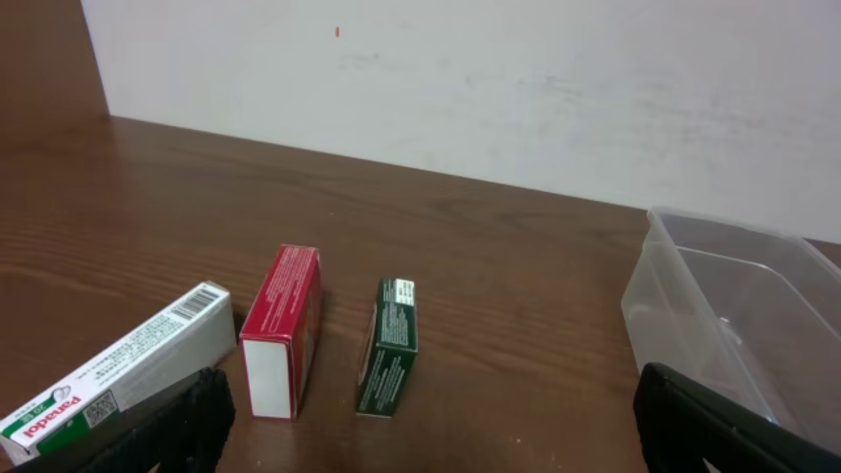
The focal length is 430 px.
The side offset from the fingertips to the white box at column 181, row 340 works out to 14.3 cm left.
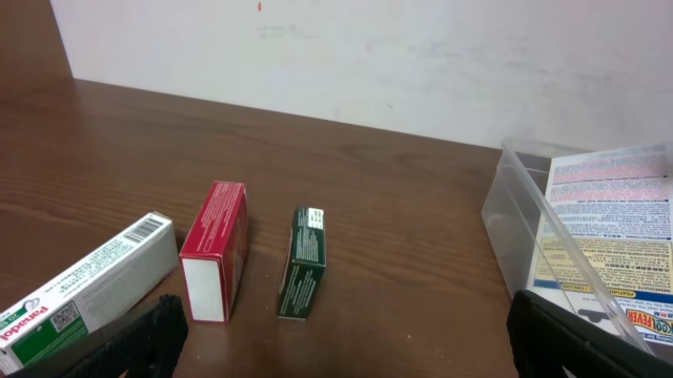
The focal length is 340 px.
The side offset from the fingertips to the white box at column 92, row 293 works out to 16.0 cm left.
